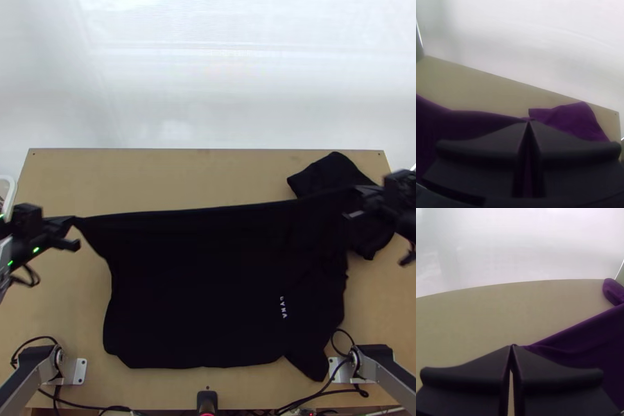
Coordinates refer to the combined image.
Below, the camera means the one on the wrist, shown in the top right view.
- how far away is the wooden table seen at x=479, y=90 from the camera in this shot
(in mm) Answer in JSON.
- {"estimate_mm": 530}
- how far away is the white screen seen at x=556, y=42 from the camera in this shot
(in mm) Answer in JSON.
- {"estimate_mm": 496}
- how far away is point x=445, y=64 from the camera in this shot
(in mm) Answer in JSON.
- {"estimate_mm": 659}
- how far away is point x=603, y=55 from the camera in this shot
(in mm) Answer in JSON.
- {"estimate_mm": 437}
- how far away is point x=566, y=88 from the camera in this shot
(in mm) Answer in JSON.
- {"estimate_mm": 655}
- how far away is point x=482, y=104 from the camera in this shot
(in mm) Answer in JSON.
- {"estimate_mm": 484}
